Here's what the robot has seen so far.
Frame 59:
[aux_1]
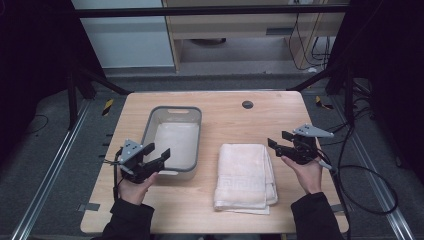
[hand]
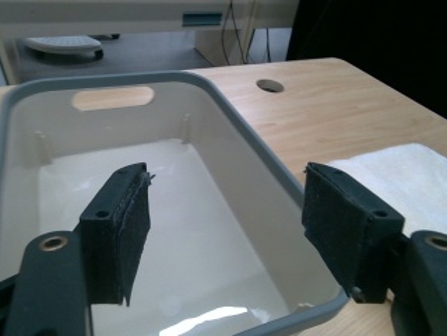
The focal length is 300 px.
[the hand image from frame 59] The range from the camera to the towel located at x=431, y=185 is 0.32 meters.
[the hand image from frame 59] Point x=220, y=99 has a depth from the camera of 0.30 meters.
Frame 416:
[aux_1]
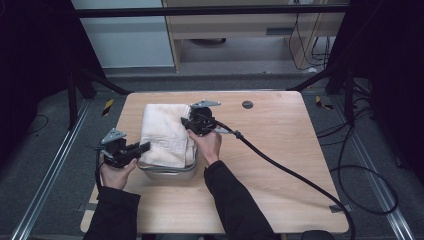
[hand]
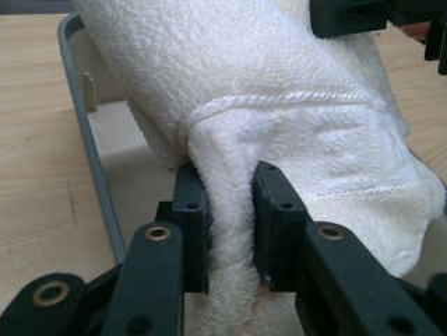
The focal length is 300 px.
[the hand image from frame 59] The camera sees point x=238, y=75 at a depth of 0.55 meters.
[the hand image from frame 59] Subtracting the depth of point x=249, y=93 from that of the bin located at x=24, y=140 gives -0.25 meters.
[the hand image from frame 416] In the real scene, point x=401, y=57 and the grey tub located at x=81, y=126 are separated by 0.56 meters, point to point.
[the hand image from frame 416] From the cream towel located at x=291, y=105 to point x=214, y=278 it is 0.07 meters.
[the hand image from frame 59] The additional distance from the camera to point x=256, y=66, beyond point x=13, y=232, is 0.41 meters.
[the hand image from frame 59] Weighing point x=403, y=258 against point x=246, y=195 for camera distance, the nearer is point x=403, y=258.
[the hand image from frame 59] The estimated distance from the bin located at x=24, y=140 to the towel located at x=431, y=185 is 0.39 meters.
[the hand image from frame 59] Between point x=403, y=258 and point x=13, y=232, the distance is 0.21 meters.
